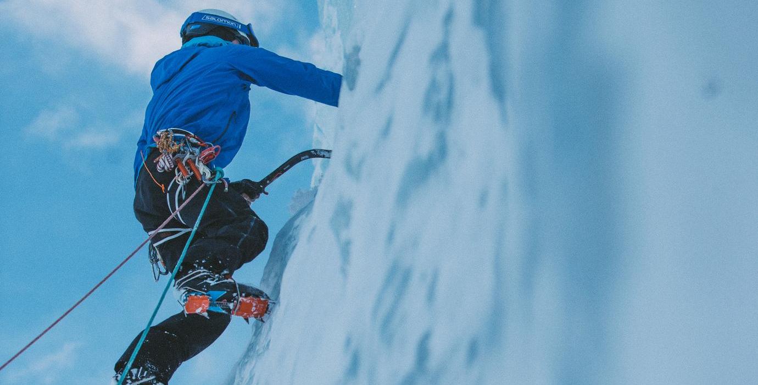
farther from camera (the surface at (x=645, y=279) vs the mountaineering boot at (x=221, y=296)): the mountaineering boot at (x=221, y=296)
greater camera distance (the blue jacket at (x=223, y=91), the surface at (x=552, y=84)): the blue jacket at (x=223, y=91)
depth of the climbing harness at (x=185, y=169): 2.9 meters
